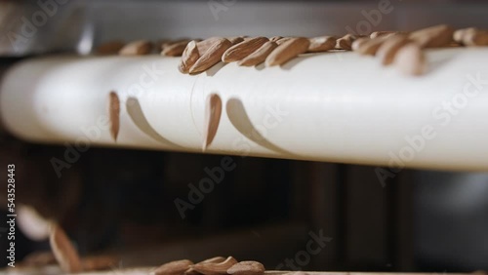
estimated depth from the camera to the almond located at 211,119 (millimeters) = 416
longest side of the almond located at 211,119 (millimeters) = 23
